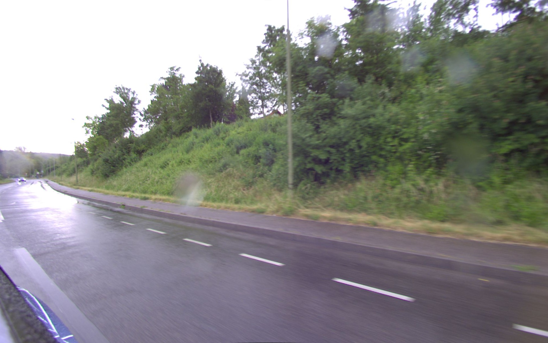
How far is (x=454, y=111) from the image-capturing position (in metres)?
8.58

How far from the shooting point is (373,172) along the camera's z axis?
9.58 m

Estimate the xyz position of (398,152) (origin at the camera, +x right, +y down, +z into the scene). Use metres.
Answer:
(4.36, -0.61, 9.66)

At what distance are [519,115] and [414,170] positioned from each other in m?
2.58

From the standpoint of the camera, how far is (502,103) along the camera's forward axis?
6.85 metres

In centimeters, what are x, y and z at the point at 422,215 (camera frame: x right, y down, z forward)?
(395, 113, 735)

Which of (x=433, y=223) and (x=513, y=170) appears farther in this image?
(x=513, y=170)

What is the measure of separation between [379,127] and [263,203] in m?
4.99

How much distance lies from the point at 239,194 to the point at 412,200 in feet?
23.3

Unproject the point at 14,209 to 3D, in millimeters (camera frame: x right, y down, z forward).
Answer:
(-12259, 1825, 13682)

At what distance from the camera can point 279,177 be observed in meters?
11.9

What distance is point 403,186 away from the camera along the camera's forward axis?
8219 millimetres

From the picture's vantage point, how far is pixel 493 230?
591cm

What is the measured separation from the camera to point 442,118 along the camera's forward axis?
8.20 meters

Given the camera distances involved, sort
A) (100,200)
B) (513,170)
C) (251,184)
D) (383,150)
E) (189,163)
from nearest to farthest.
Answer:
(513,170), (383,150), (251,184), (100,200), (189,163)

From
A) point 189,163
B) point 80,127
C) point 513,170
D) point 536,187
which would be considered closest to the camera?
point 536,187

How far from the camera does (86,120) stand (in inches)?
1865

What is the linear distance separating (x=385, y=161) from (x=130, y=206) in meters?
10.9

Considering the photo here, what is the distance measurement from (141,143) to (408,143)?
29.5 meters

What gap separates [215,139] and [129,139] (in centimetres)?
1511

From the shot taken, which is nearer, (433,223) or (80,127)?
(433,223)

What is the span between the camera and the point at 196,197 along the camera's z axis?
540 inches
